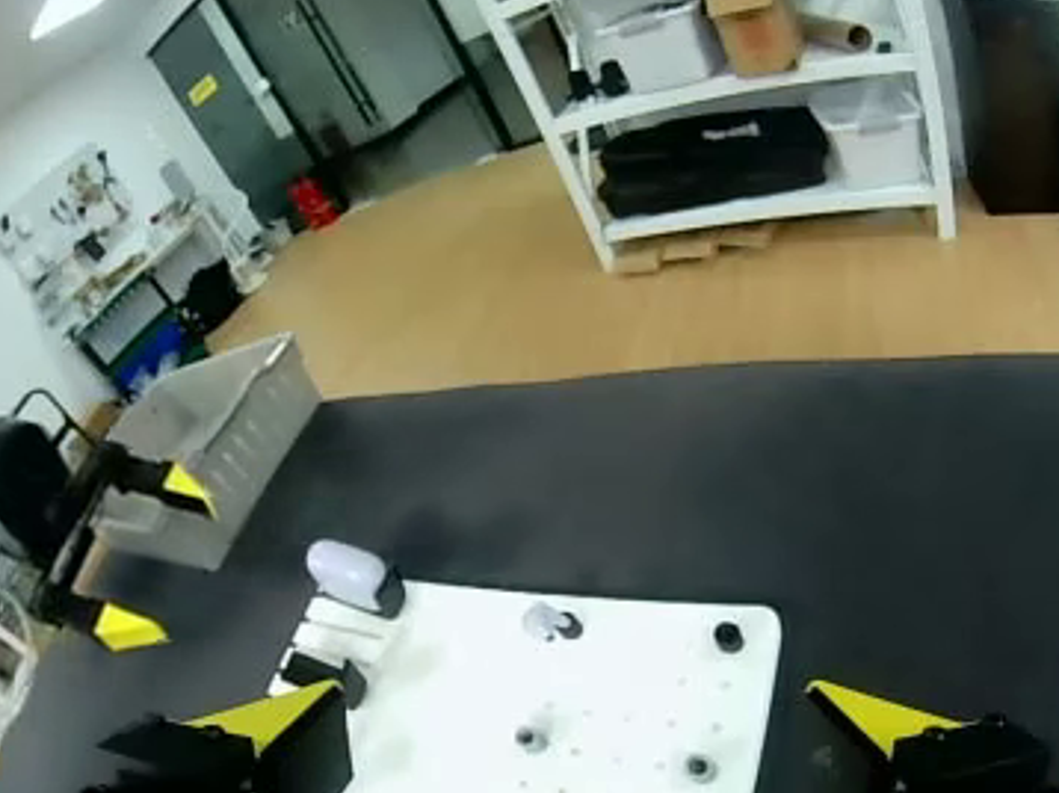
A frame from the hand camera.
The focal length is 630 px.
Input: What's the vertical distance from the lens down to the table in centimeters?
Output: 25.9
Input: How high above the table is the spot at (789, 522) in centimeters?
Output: 0.0
